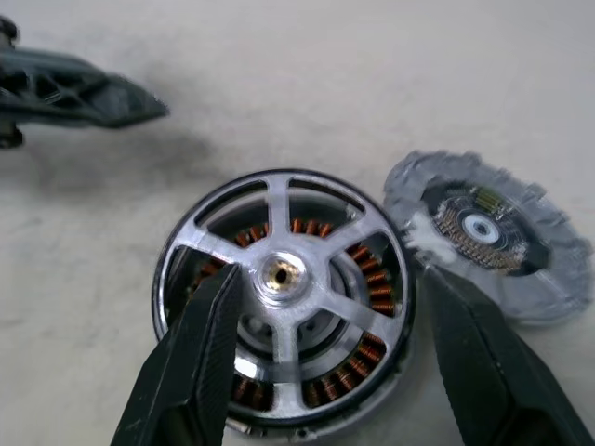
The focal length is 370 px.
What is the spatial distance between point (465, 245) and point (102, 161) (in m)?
0.199

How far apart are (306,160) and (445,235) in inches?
3.51

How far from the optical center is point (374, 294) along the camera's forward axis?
0.405 ft

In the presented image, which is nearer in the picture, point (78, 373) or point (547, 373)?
point (547, 373)

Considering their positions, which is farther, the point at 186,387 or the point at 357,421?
the point at 357,421

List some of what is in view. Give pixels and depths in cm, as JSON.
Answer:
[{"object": "lid", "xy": [484, 232], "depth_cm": 15.2}, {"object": "spoked rotor", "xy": [284, 279], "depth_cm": 11.6}, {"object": "motor housing", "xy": [390, 377], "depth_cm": 10.9}]

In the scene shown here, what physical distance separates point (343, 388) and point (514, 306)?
0.067 metres

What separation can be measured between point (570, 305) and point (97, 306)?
18.7 centimetres

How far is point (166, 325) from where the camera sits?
113 mm

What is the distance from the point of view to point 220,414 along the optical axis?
0.076 metres

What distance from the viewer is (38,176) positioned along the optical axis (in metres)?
0.212

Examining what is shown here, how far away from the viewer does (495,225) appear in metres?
0.156

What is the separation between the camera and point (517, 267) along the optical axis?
0.142 m

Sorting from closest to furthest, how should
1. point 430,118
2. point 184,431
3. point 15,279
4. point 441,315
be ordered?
point 184,431
point 441,315
point 15,279
point 430,118

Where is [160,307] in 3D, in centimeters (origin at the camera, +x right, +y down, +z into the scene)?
(-4.2, 2.7, 11.7)

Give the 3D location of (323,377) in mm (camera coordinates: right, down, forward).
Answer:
(9, 46, 109)

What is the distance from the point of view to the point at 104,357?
0.468 feet

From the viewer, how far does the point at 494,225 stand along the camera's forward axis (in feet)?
0.513
